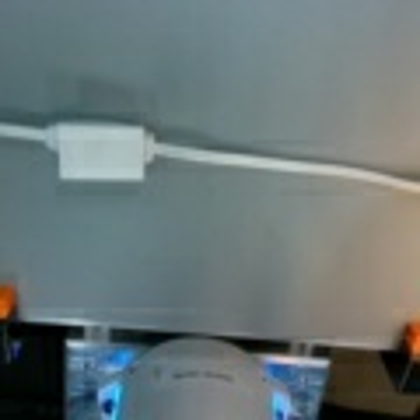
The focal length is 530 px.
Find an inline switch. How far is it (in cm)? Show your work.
Location: (99, 152)
Edge pixels: (57, 152), (152, 152)
Apparent size = 152 - 57 = 95 px
Physical size ≈ 5.0 cm
Distance from the camera = focal length × physical size / apparent size = 530 × 5.0 / 95 = 27.9 cm
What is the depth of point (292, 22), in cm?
28.0
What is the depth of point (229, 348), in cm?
48.4
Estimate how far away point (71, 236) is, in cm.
33.0
